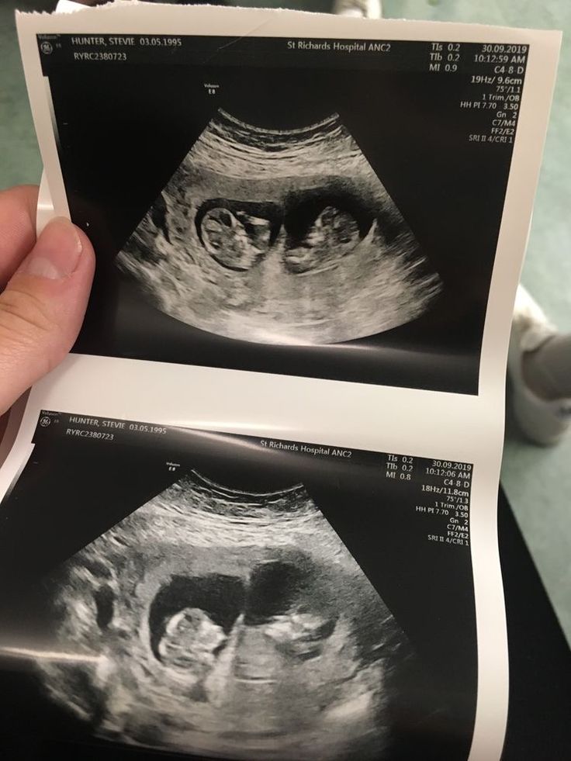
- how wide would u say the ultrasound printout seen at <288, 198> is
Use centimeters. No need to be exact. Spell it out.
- ten centimetres
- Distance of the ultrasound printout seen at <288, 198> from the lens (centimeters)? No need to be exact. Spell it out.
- twenty-one centimetres
